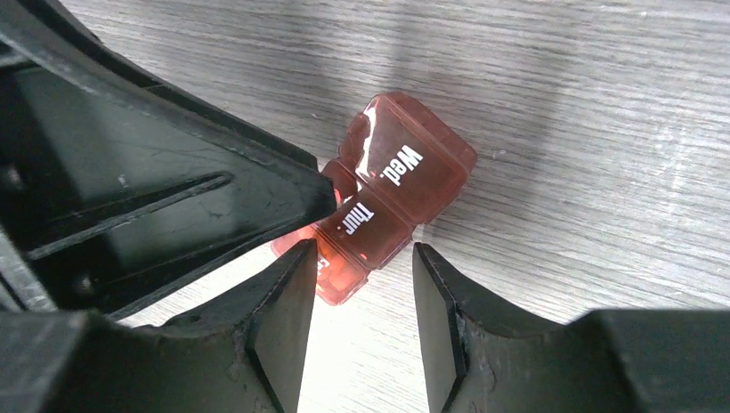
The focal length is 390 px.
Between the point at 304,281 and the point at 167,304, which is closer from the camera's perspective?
the point at 304,281

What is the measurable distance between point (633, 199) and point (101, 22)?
0.239 metres

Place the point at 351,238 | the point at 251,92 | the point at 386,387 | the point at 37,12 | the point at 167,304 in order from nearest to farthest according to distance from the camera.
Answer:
the point at 37,12
the point at 351,238
the point at 251,92
the point at 386,387
the point at 167,304

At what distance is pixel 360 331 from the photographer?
0.196 metres

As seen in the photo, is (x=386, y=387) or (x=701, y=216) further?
(x=386, y=387)

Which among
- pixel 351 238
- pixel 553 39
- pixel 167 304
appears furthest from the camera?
pixel 167 304

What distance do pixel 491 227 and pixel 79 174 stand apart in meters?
0.128

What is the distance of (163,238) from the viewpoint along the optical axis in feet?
0.358

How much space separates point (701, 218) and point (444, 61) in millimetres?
91

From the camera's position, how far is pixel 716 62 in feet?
0.319

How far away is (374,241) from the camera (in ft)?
0.447

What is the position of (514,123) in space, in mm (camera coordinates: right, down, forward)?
(49, -27, 124)

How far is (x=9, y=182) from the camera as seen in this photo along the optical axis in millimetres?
84

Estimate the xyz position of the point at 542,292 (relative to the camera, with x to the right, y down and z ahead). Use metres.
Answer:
(0.067, 0.033, 0.144)

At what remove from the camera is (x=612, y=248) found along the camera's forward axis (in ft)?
0.416

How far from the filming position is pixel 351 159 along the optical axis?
0.129 meters

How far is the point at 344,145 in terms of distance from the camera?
5.12 inches

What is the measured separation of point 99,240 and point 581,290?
15.4 cm

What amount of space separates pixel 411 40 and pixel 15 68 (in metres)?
0.104

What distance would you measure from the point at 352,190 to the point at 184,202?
0.173 ft

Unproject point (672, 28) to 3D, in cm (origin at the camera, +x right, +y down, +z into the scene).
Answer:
(8.0, -4.6, 9.8)

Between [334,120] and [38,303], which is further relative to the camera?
[334,120]

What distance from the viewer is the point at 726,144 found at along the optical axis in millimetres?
103
